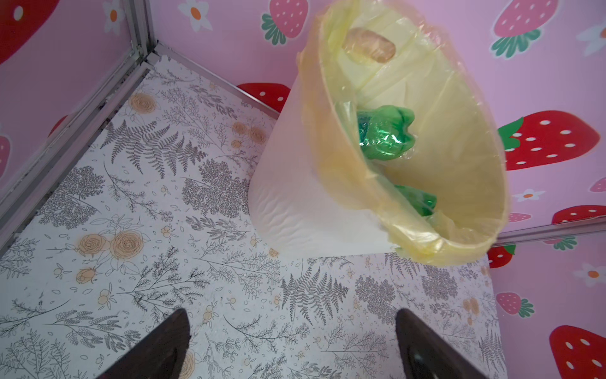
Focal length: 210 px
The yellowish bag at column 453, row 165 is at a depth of 0.301 meters.
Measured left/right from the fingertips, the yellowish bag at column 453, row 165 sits 0.230 meters right.
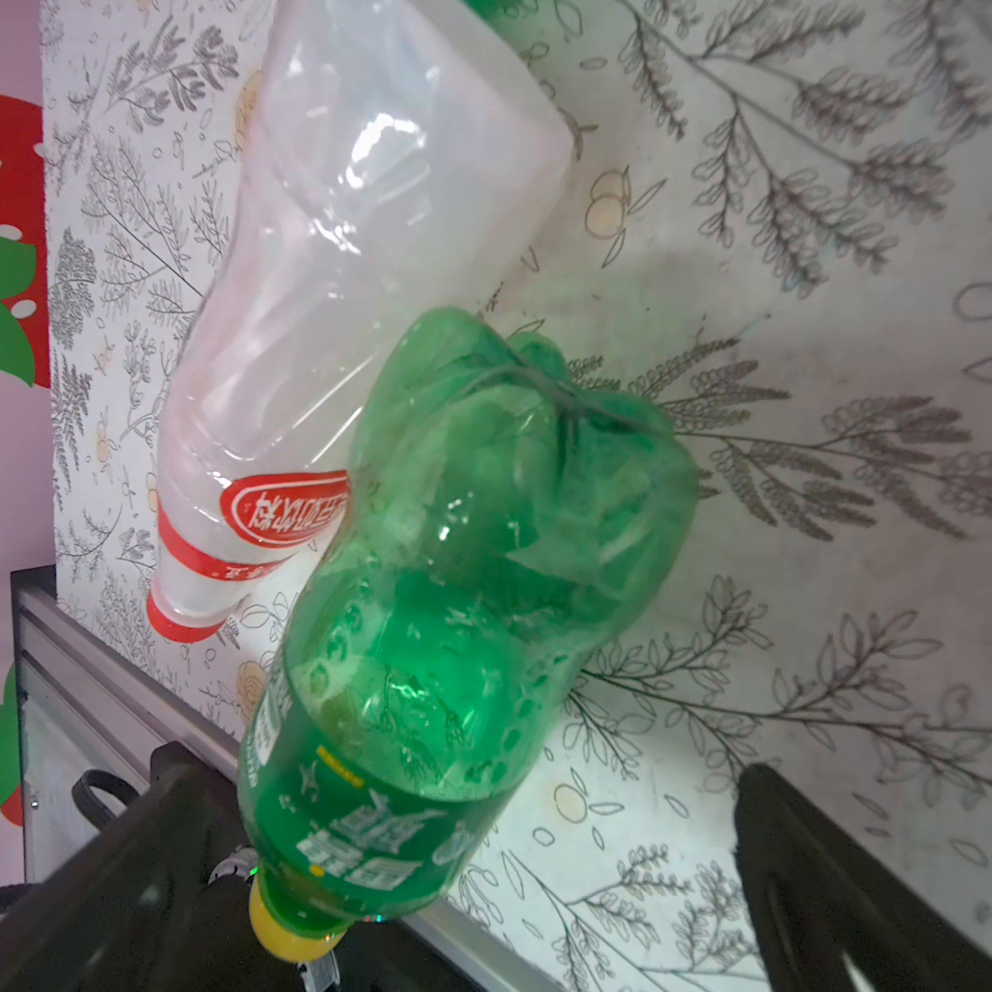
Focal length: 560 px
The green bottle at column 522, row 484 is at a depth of 0.081 meters.
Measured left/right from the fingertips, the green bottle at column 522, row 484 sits 0.008 meters right.
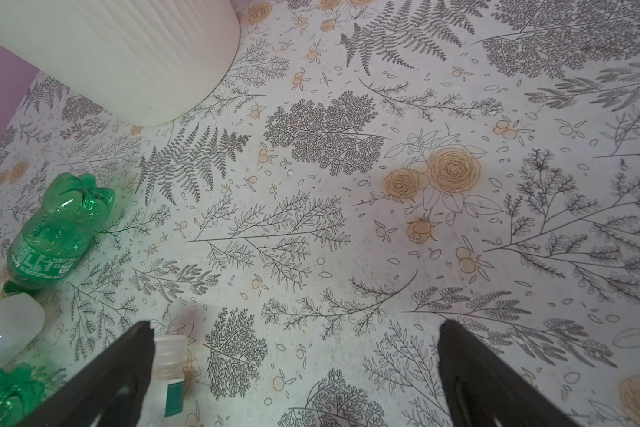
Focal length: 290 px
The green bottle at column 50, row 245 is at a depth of 0.297 meters.
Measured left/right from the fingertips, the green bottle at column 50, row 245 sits 0.247 meters left.
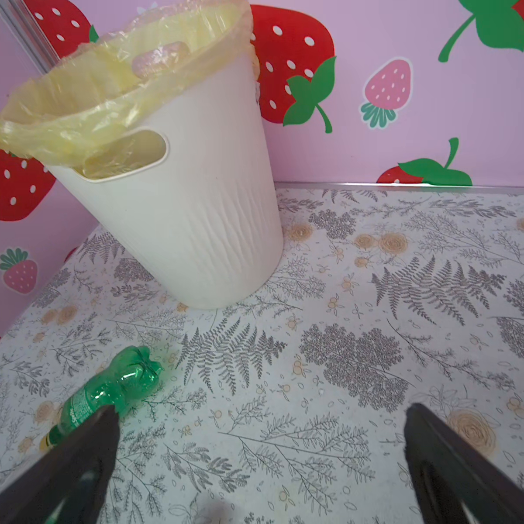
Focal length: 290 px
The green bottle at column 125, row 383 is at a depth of 0.348 meters.
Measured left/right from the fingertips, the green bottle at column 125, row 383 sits 0.159 meters left.
